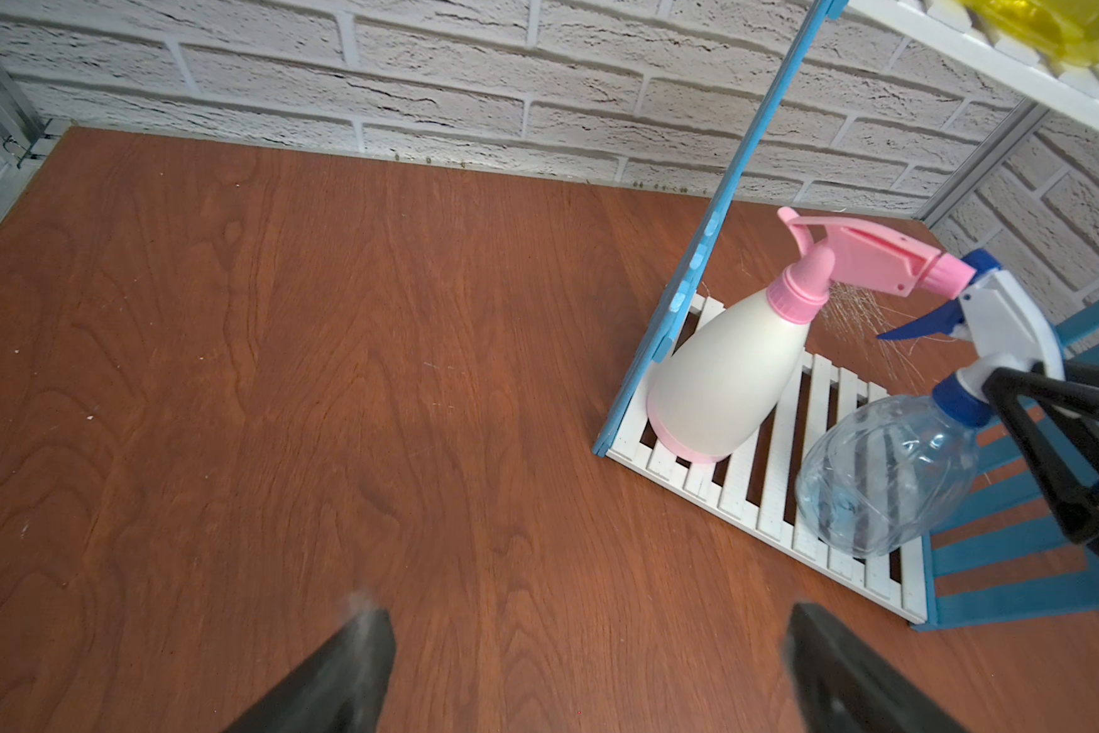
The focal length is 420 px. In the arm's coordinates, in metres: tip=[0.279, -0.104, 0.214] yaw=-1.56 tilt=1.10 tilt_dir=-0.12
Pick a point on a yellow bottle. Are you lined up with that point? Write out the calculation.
Yellow bottle: at (1078, 27)
Going straight down, the gripper lands at: (513, 671)
Offset right in the image: about 0.196 m
Offset up in the image: about 0.210 m
Image right, in the arm's axes = (cos(yaw), sin(yaw)) = (cos(-1.56), sin(-1.56)) = (0.011, -1.000)
Image up, in the arm's axes = (-sin(yaw), cos(yaw)) = (1.000, 0.011)
Move = offset right * image right + offset up * image up = 0.196 * (0.011, -1.000) + 0.210 * (1.000, 0.011) = (0.212, -0.194) m
New position = tip + move = (0.279, -0.104) + (0.212, -0.194) = (0.491, -0.298) m
Length of the move = sqrt(0.212^2 + (-0.194)^2) = 0.287 m
Lined up (within 0.02 m)? 0.287 >= 0.02, so no
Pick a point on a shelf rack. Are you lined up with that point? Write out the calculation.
Shelf rack: at (1095, 95)
Going straight down, the gripper lands at: (513, 671)
Offset right in the image: about 0.200 m
Offset up in the image: about 0.181 m
Image right, in the arm's axes = (cos(yaw), sin(yaw)) = (cos(-1.56), sin(-1.56)) = (0.011, -1.000)
Image up, in the arm's axes = (-sin(yaw), cos(yaw)) = (1.000, 0.011)
Move = offset right * image right + offset up * image up = 0.200 * (0.011, -1.000) + 0.181 * (1.000, 0.011) = (0.183, -0.198) m
New position = tip + move = (0.279, -0.104) + (0.183, -0.198) = (0.462, -0.302) m
Length of the move = sqrt(0.183^2 + (-0.198)^2) = 0.270 m
Lined up (within 0.02 m)? 0.270 >= 0.02, so no
